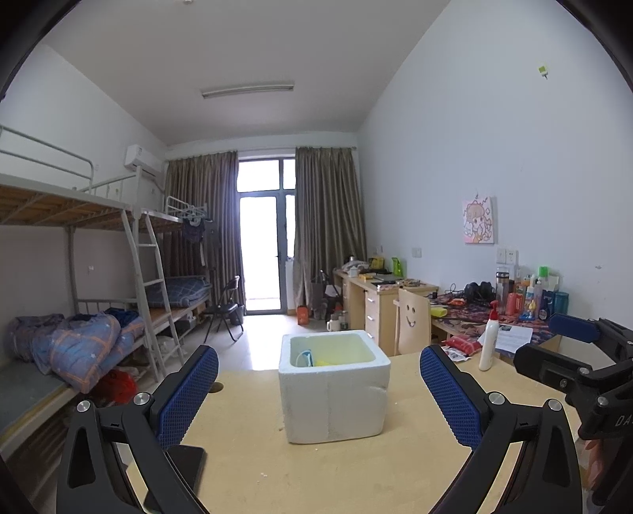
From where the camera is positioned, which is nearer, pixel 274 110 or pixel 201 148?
pixel 274 110

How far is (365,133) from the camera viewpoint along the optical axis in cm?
334.1

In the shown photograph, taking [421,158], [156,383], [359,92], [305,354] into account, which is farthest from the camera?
[359,92]

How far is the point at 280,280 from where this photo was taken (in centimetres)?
396.1

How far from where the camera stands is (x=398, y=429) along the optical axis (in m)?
0.386

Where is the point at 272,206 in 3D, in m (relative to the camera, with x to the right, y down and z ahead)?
(-0.753, -1.130, 3.878)

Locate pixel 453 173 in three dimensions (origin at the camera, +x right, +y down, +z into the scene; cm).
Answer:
(103.3, -78.2, 154.4)

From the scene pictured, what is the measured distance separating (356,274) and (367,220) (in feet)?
4.133

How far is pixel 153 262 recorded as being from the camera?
322.5 cm

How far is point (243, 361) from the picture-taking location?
2256 millimetres

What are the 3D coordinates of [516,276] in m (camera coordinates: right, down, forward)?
(1.093, 0.009, 1.014)

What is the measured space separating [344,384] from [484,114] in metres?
1.739

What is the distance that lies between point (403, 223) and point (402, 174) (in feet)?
1.816

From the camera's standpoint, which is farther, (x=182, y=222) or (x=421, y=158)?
(x=182, y=222)

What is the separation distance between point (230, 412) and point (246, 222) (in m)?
3.711

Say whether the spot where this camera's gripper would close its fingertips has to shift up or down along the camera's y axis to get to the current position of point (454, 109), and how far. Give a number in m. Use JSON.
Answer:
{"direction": "up", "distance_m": 1.299}

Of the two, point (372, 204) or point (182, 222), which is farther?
point (372, 204)

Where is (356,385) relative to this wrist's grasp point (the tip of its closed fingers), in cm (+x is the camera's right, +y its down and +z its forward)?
(6.1, 13.9, 22.4)

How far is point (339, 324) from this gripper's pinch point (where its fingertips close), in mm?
2851

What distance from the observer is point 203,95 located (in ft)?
7.132

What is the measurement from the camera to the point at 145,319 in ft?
4.853

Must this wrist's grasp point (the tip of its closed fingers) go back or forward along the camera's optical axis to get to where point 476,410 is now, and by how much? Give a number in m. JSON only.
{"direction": "back", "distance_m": 0.070}

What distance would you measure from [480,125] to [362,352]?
1644mm

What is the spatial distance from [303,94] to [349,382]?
3.404 meters

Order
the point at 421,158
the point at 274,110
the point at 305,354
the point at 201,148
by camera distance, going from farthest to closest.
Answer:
1. the point at 201,148
2. the point at 274,110
3. the point at 421,158
4. the point at 305,354

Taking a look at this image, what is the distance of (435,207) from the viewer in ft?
6.138

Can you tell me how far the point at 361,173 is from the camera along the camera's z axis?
377.1cm
